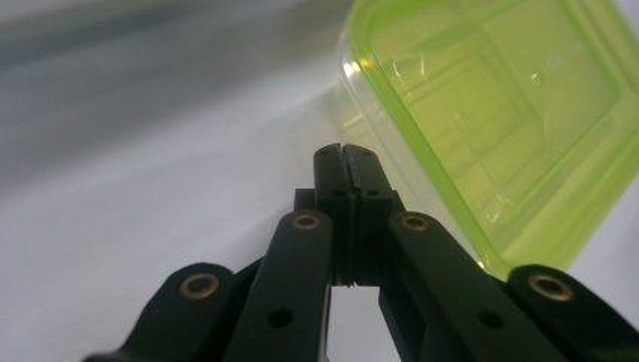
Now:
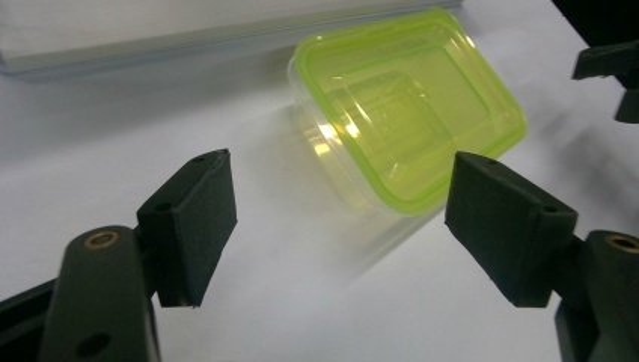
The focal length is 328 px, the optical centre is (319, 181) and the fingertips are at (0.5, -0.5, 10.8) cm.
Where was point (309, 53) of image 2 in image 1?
[371, 19]
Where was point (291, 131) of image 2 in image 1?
[332, 131]
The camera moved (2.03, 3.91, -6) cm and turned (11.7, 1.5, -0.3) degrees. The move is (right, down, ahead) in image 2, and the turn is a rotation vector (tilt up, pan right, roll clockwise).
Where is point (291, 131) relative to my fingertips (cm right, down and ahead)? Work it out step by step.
Match in image 1: (332, 131)
Lens distortion: small
Without the rotation = (332, 131) rotated by (-11.7, -1.5, 0.3) degrees = (323, 198)
Disparity in y = 198 - 131 = 67 px
Pixels from centre = 198 - 181 = 17 px
Depth = (focal length * move down - pixels from centre * move ahead) / disparity = (328 * 3.91 - 17 * (-6)) / 67 = (1282.48 - (-102)) / 67 = 1384.48 / 67 = 20.7 cm
Right of the camera = (x - centre x) * depth / focal length = (291 - 319) * 20.7 / 328 = -1.8 cm
Down from the camera = (y - centre y) * depth / focal length = (131 - 181) * 20.7 / 328 = -3.2 cm
From the fingertips = (right, down, depth) - fingertips = (-1.8, -3.2, 20.7) - (0.5, -0.5, 10.8) = (-2.3, -2.7, 9.9) cm
Between the fingers? no
